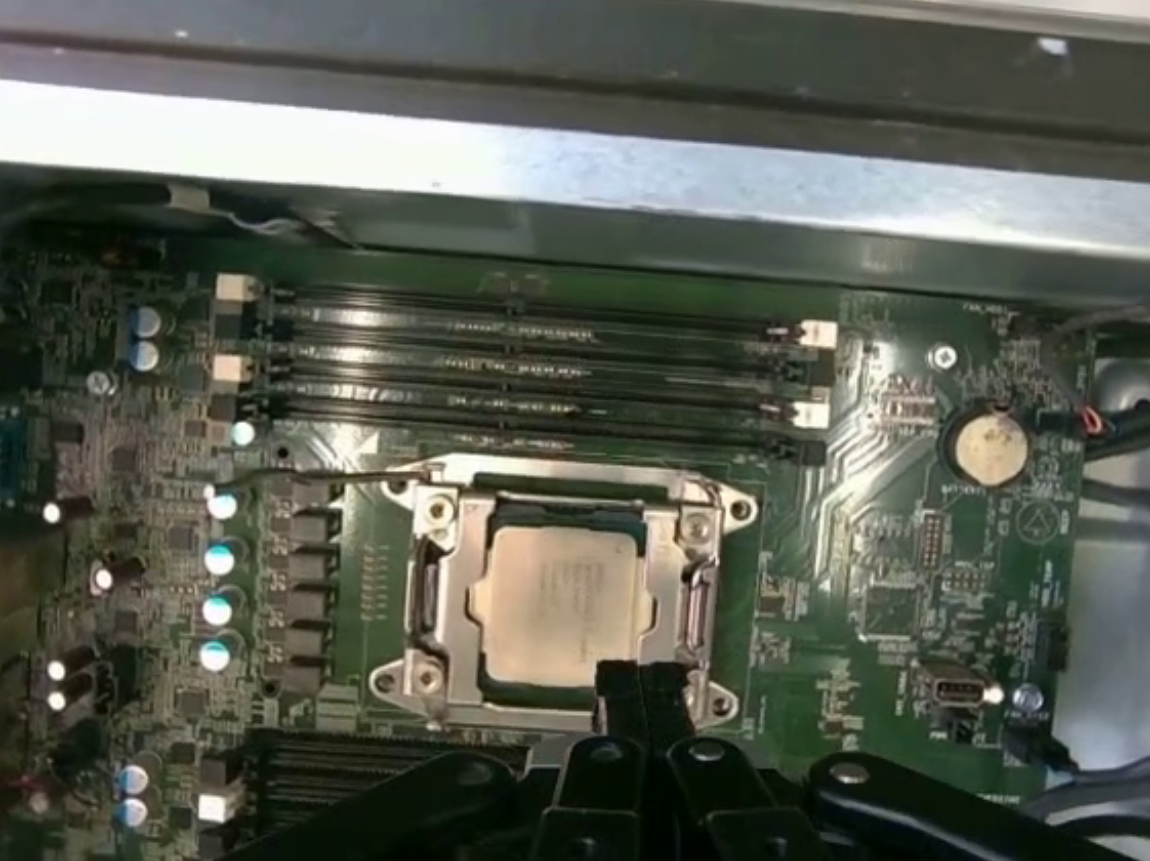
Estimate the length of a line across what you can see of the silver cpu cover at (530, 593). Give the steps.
Physical size ≈ 8.2 cm
Edge pixels: (408, 586), (715, 606)
Size in the image = √((715 - 408)² + (606 - 586)²) = 308 px
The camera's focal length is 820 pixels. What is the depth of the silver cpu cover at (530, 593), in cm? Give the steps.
Depth = focal length × physical size / size in the image = 820 × 8.2 / 308 = 21.8 cm
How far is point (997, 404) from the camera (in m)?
0.217
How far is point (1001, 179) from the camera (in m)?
0.072
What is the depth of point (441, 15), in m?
0.069
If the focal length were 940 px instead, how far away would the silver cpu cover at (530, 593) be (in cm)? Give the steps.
Depth = focal length × physical size / size in the image = 940 × 8.2 / 308 = 25.0 cm
